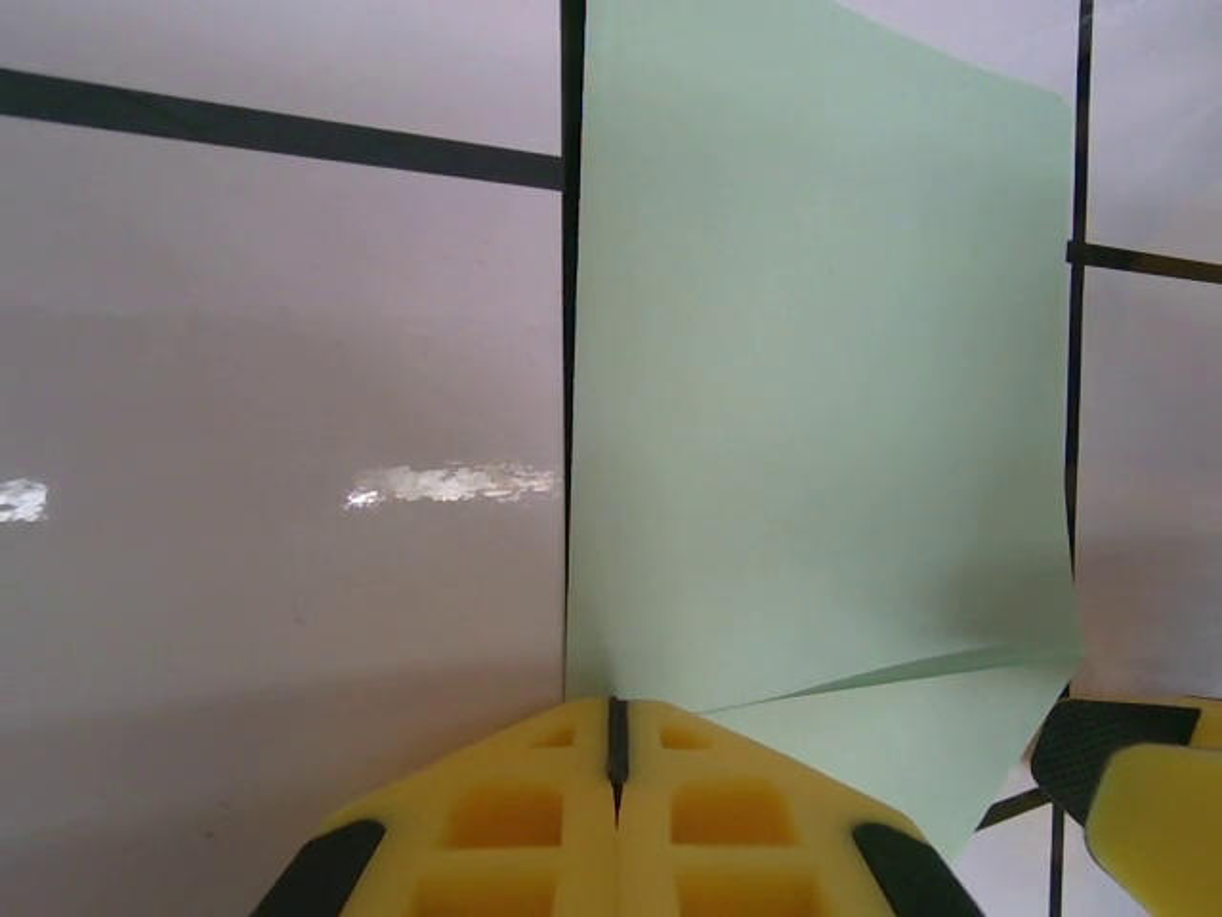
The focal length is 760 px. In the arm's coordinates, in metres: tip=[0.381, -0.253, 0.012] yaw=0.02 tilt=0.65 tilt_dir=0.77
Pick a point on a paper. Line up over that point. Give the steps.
Paper: at (821, 365)
Where the gripper would land: (607, 730)
Error right in the picture ≈ 0.034 m
Error up in the picture ≈ 0.047 m
Picture right, in the arm's axes = (cos(yaw), sin(yaw)) = (cos(0.02), sin(0.02)) = (1.000, 0.020)
Picture up, in the arm's axes = (-sin(yaw), cos(yaw)) = (-0.020, 1.000)
Move = error right × picture right + error up × picture up = 0.034 × (1.000, 0.020) + 0.047 × (-0.020, 1.000) = (0.033, 0.048) m
Target = tip + move = (0.381, -0.253) + (0.033, 0.048) = (0.414, -0.205) m
Length of the move = √(0.033² + 0.048²) = 0.058 m
Lined up before the move (within 0.02 m)? 0.058 ≥ 0.02, so no
